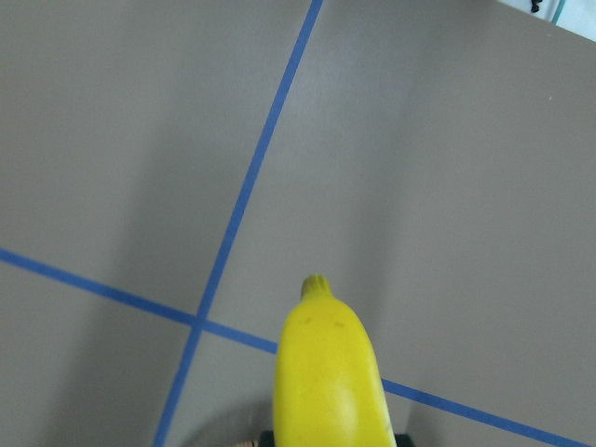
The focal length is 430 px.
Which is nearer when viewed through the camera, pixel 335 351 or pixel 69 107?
pixel 335 351

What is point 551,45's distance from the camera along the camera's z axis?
1.613 ft

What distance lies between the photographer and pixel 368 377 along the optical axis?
136 mm

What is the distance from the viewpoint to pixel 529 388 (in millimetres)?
431

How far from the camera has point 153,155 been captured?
44.0 cm

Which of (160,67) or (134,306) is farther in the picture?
(160,67)

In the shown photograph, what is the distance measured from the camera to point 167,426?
15.79 inches

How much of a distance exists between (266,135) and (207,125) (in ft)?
0.207

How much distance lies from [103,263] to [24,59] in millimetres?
232

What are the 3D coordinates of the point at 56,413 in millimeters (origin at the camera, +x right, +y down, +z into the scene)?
(-224, 178, 397)

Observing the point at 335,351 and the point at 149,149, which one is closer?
the point at 335,351

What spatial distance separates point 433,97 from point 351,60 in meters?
0.098

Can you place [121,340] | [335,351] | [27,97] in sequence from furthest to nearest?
[27,97], [121,340], [335,351]

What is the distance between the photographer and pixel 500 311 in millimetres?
441

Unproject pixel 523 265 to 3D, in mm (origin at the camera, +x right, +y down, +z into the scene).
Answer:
(237, 46, 450)

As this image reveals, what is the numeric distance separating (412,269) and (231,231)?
0.189 meters

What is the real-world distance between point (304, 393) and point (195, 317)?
0.309 m

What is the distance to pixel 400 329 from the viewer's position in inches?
16.98

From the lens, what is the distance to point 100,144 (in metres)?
0.438

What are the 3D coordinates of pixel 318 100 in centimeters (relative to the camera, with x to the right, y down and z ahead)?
(2.2, -13.1, 46.2)

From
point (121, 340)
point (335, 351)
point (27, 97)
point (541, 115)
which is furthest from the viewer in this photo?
point (541, 115)

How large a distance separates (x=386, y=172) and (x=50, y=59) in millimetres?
372

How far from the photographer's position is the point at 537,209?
461mm
